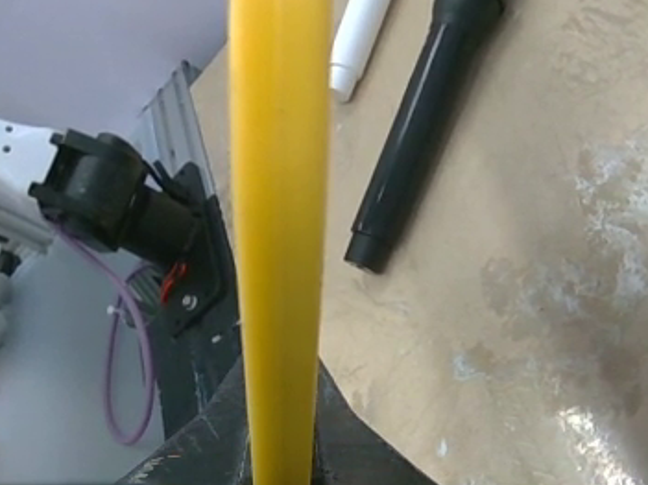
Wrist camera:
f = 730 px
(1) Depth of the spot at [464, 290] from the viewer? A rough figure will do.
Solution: 43 cm
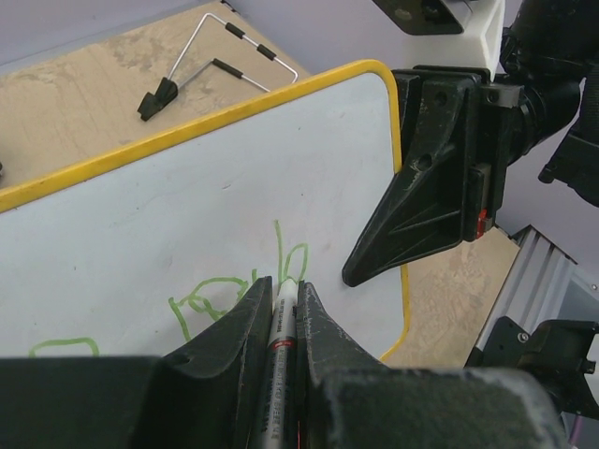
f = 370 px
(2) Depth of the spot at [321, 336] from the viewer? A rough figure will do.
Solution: 9 cm
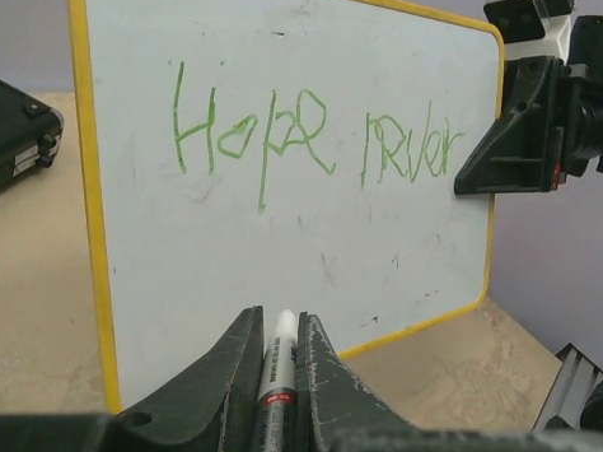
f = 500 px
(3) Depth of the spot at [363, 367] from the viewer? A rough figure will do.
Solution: 52 cm
